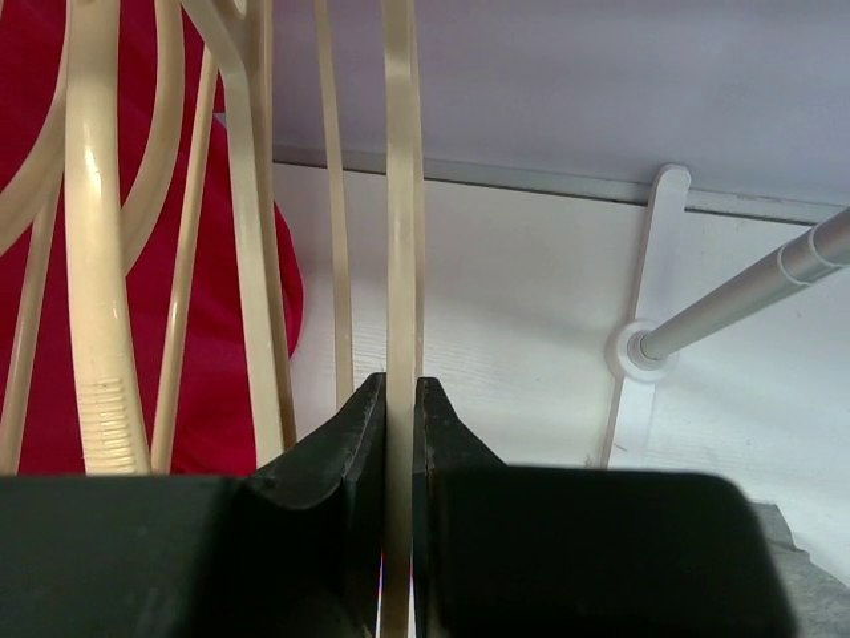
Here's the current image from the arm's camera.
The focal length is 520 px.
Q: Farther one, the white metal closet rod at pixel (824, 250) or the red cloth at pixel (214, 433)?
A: The red cloth sits farther back.
